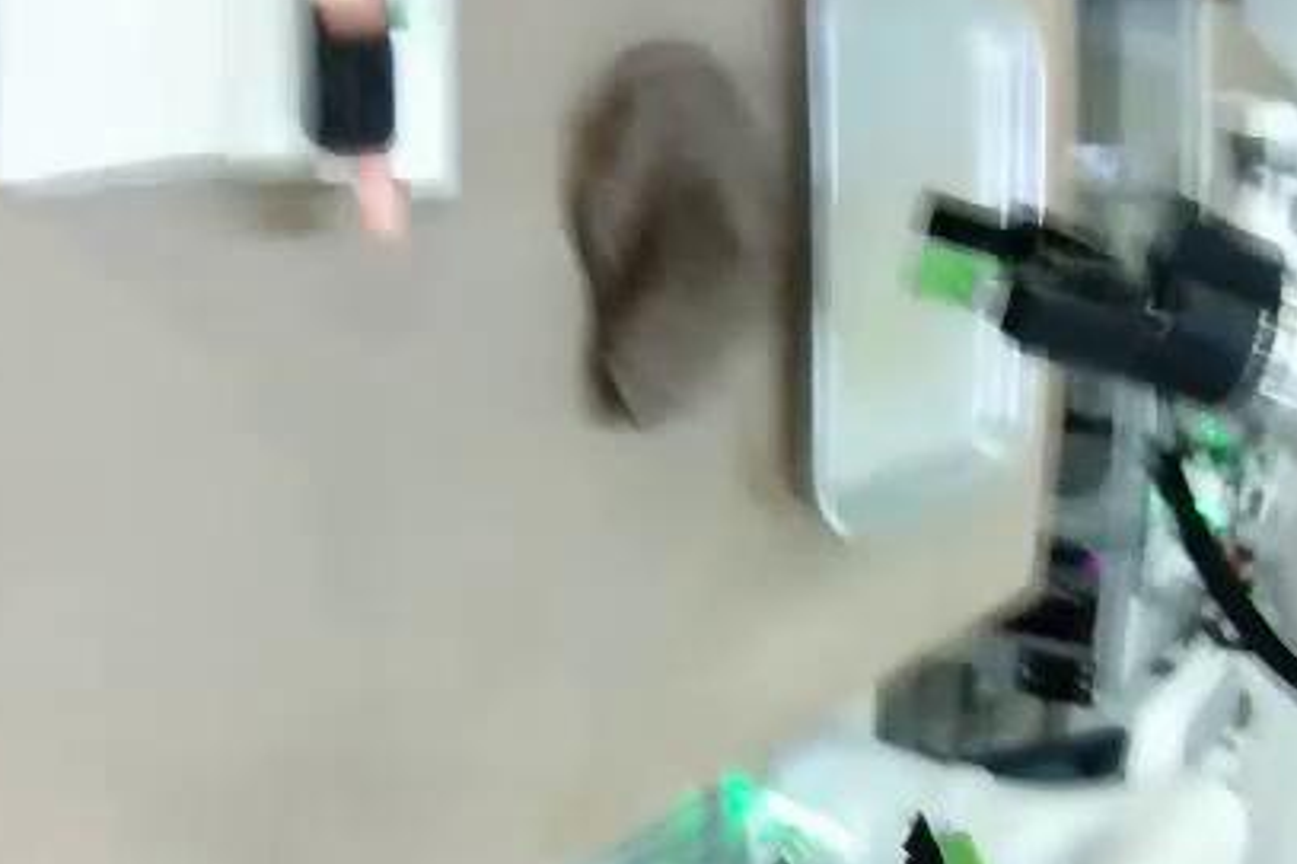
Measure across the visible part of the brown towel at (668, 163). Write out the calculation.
Actual size ~ 17.5 cm
Edge pixels: (653, 42), (698, 384)
Apparent size = sqrt((698 - 653)**2 + (384 - 42)**2) = 345 px
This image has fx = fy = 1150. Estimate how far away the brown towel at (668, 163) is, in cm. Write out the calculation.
Depth = focal length * actual size / apparent size = 1150 * 17.5 / 345 = 58.3 cm
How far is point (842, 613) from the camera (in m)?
0.767
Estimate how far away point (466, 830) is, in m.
0.544
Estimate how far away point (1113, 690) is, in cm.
205.9
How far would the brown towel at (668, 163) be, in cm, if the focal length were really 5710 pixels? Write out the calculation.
Depth = focal length * actual size / apparent size = 5710 * 17.5 / 345 = 289.6 cm
